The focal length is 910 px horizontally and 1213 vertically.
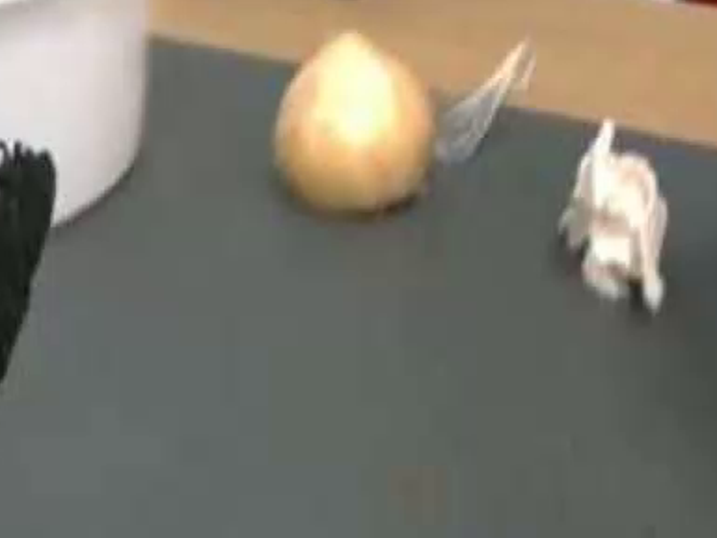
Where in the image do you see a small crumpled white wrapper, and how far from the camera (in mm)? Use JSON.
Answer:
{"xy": [617, 216], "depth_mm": 367}

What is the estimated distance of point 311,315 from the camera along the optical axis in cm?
36.6

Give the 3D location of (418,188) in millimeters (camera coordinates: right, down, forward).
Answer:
(28, -30, 438)

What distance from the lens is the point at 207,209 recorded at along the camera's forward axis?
1.411ft

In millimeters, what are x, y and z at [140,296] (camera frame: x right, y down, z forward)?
(-89, 8, 370)

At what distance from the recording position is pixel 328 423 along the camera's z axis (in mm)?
318

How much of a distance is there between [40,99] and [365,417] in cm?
17.7

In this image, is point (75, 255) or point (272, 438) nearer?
point (272, 438)

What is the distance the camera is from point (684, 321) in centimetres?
36.7

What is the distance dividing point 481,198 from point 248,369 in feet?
0.506

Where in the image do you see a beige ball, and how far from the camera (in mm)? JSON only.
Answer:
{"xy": [352, 125], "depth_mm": 411}

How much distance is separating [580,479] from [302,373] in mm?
104

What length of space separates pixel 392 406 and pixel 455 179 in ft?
0.516

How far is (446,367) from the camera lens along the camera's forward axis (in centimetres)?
34.2

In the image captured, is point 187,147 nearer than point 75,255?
No

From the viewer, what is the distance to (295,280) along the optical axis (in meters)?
0.384

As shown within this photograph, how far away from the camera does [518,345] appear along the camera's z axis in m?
0.352

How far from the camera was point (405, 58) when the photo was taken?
0.618m

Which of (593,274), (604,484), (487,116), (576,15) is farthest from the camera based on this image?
(576,15)
